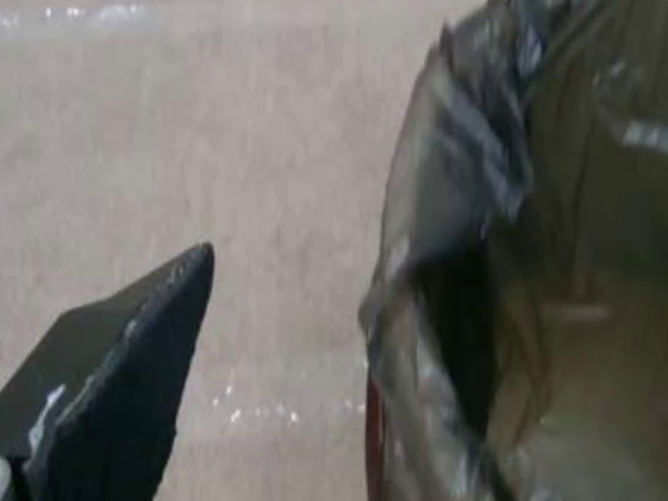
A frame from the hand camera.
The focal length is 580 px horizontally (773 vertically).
Ranking pixel (x=660, y=73) and pixel (x=359, y=66) by depth, the farther comes out as pixel (x=359, y=66).
Pixel (x=325, y=110) sits deeper in the scene than pixel (x=539, y=146), by 332 mm.
Between pixel (x=128, y=1) and pixel (x=82, y=229), the object deeper in the scene is pixel (x=128, y=1).
From pixel (x=325, y=110) to pixel (x=128, y=1) it is 266 mm.
